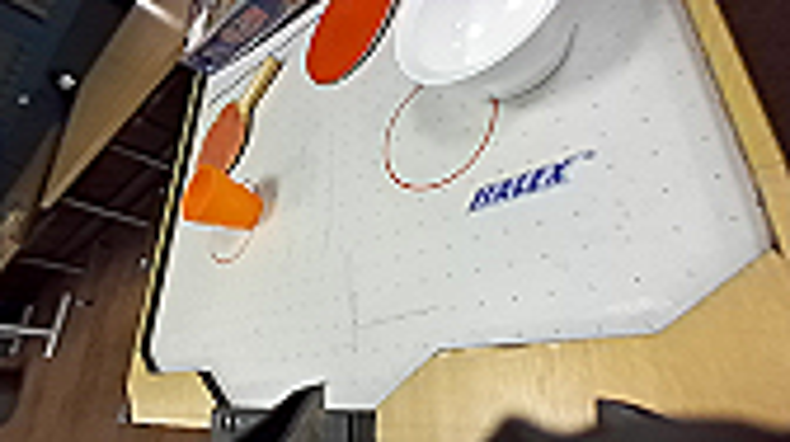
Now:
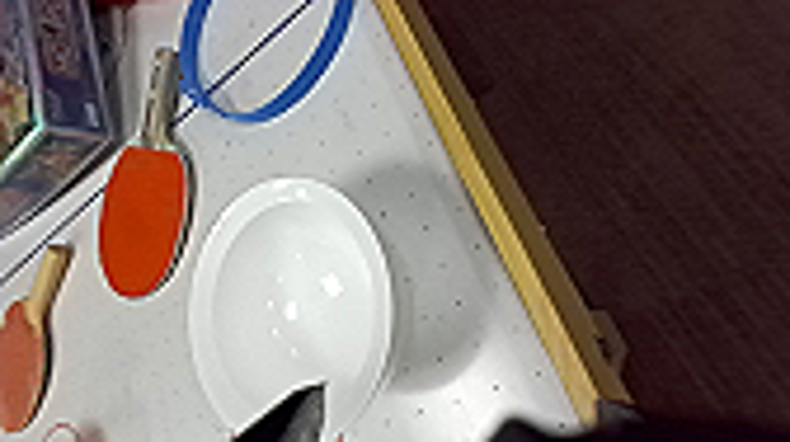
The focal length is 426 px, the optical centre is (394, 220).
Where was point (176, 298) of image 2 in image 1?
[363, 77]
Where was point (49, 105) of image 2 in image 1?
out of view
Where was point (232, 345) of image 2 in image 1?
[421, 54]
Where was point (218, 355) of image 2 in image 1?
[410, 55]
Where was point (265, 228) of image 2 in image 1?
out of view
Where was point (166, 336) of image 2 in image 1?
[347, 106]
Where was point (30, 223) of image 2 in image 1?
[253, 51]
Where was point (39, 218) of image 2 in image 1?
[262, 46]
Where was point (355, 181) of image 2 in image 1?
out of view
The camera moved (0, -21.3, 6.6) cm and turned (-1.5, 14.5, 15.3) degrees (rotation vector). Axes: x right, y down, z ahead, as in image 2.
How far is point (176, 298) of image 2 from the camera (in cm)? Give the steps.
Match in image 1: (363, 77)
Lens distortion: small
Without the rotation = (363, 77) rotated by (1.5, -14.5, -15.3) degrees = (208, 84)
Shift in y = 84 − 298 = -214 px
Pixels from centre = 84 − 220 = -136 px
Depth = (focal length × move down − pixels from centre × move ahead) ÷ shift = (426 × (-21.3) − (-136) × 6.6) ÷ (-214) = (-9073.8 − (-897.6)) ÷ (-214) = -8176.2 ÷ (-214) = 38.2 cm
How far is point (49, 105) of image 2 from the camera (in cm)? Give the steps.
Match in image 1: out of view, so can't triangulate
Depth ≈ 41.7 cm
